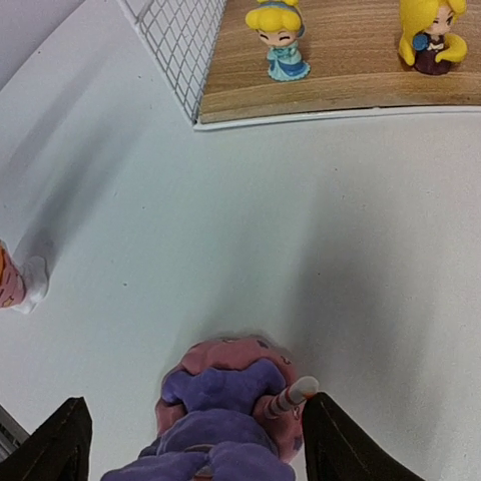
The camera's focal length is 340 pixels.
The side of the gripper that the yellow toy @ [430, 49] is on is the right.
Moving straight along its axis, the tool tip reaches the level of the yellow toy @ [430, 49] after 10.5 centimetres.
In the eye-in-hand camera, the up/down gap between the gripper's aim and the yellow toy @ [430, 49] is 12.0 centimetres up.
